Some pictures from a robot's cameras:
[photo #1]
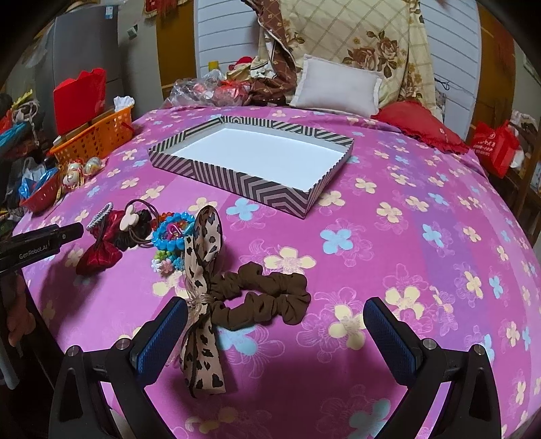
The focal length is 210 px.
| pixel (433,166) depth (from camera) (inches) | 15.1 |
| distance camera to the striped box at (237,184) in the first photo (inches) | 9.9 |
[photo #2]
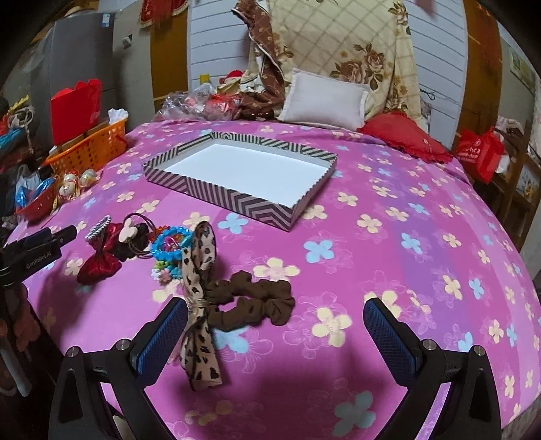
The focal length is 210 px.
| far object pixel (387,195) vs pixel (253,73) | pixel (253,73) |
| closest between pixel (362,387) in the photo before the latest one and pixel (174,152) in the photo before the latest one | pixel (362,387) in the photo before the latest one |
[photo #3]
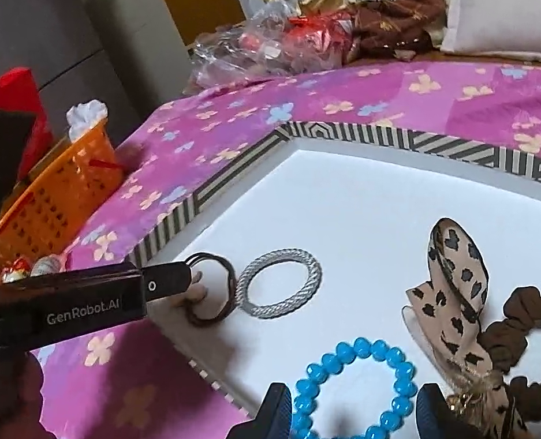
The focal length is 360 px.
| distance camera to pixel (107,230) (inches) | 18.3 |
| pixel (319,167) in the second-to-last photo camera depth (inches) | 15.9 |
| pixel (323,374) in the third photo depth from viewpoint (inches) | 6.5 |
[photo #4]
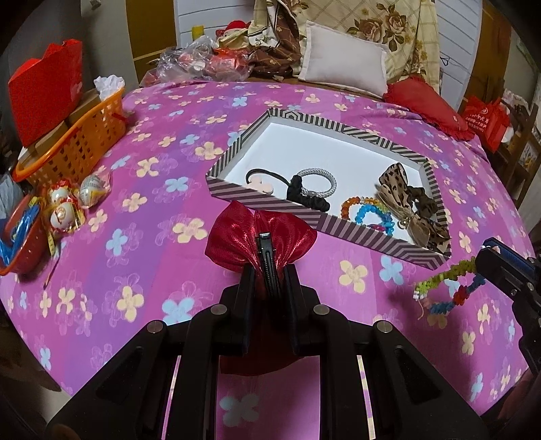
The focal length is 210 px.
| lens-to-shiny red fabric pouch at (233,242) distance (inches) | 4.8 |
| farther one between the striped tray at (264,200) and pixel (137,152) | pixel (137,152) |
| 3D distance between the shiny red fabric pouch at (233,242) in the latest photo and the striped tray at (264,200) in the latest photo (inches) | 4.8 |
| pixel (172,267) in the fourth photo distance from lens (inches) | 8.3 |
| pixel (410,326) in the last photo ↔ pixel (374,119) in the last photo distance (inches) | 19.1 |
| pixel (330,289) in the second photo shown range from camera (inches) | 7.9 |
